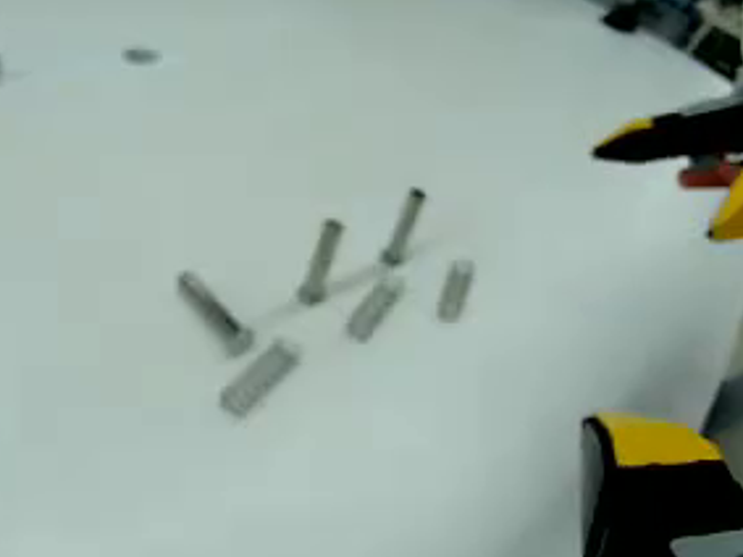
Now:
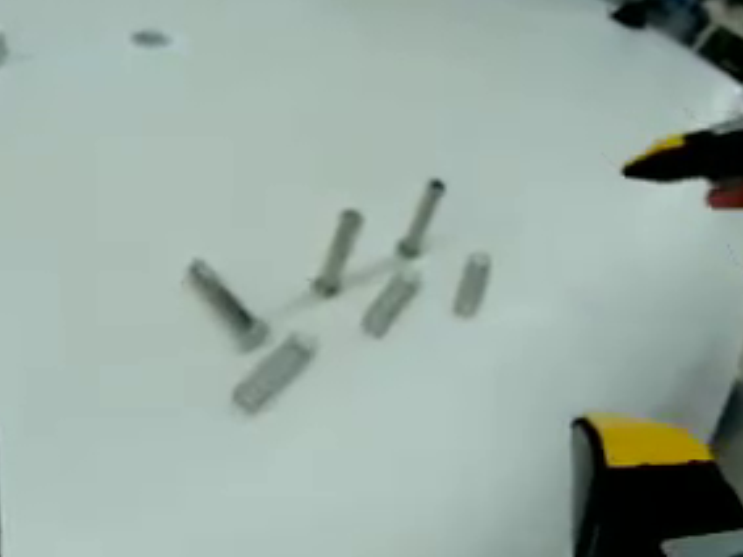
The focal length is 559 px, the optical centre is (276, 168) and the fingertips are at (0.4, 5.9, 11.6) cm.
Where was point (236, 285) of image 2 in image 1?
[223, 294]
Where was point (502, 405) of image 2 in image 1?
[486, 406]
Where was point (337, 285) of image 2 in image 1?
[321, 292]
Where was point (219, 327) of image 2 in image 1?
[207, 334]
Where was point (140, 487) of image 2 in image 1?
[131, 489]
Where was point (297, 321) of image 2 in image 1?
[282, 328]
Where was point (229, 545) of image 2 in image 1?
[218, 543]
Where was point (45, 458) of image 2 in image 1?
[39, 466]
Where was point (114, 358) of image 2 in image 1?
[105, 366]
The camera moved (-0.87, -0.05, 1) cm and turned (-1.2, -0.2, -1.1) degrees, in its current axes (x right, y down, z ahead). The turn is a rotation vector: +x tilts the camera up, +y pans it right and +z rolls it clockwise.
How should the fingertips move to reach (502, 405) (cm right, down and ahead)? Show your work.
In image 1: (486, 406)
Lens distortion: too large to triangulate
Depth ≈ 27.5 cm
Right of the camera ≈ 12.7 cm
Down from the camera ≈ 13.3 cm
Offset = (right, down, depth) - fingertips = (12.7, 13.3, 27.5) - (0.4, 5.9, 11.6) = (12.3, 7.4, 15.9) cm
Between the fingers? no
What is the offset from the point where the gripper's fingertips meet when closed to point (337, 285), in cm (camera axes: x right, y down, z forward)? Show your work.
In image 1: (321, 292)
Lens distortion: small
Without the rotation = (321, 292) rotated by (1.2, 0.2, 1.1) degrees = (320, 281)
Parallax in x = 320 - 337 = -17 px
Pixels from centre = 320 - 276 = 44 px
Depth = (focal length * move right - pixels from centre * move ahead) / parallax = (559 * (-0.87) - 44 * 1) / (-17) = (-486.33 - 44) / (-17) = -530.33 / (-17) = 31.2 cm
Right of the camera = (x - centre x) * depth / focal length = (337 - 276) * 31.2 / 559 = 3.4 cm
Down from the camera = (y - centre y) * depth / focal length = (285 - 168) * 31.2 / 559 = 6.5 cm
Offset = (right, down, depth) - fingertips = (3.4, 6.5, 31.2) - (0.4, 5.9, 11.6) = (3.0, 0.6, 19.6) cm
Between the fingers? no
